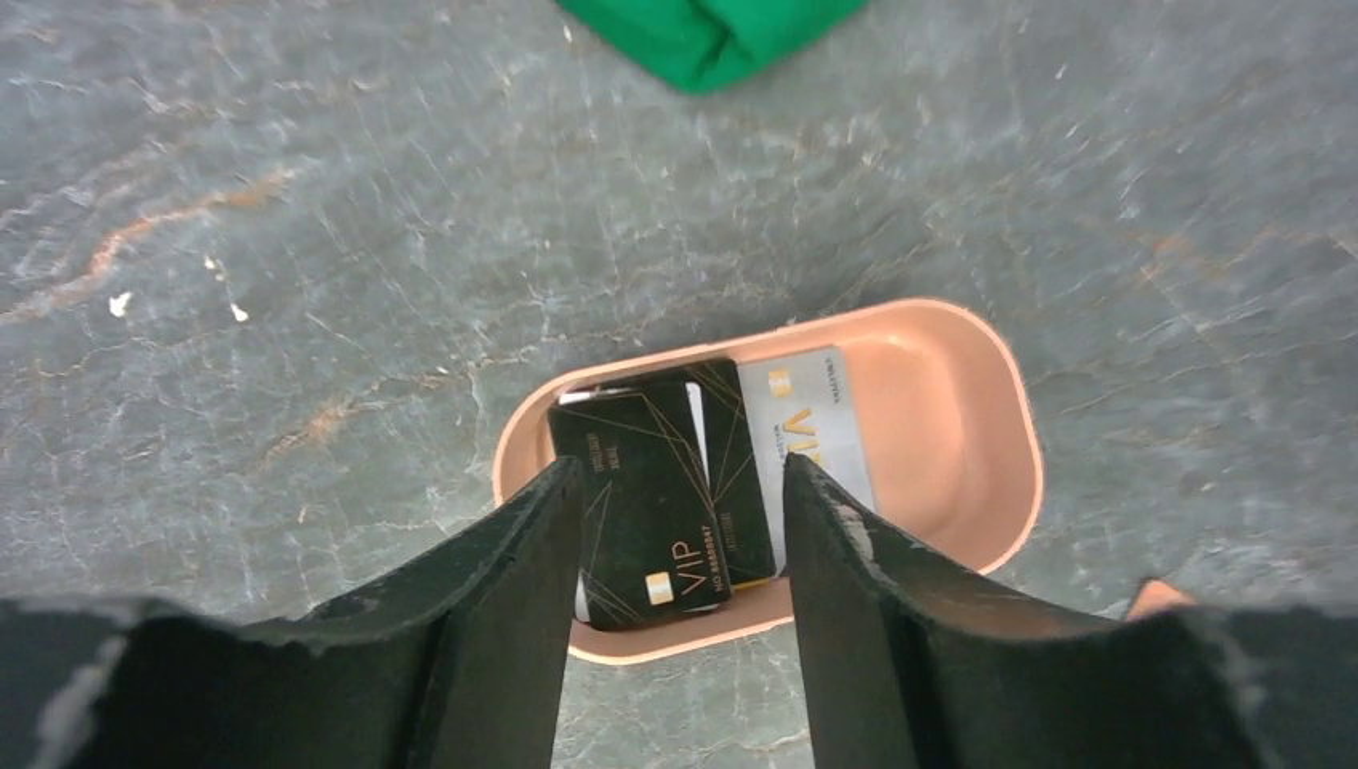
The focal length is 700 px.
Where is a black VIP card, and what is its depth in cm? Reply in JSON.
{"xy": [652, 559], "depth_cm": 25.9}
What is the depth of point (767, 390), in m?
0.279
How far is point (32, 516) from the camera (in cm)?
26.9
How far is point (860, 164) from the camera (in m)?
0.295
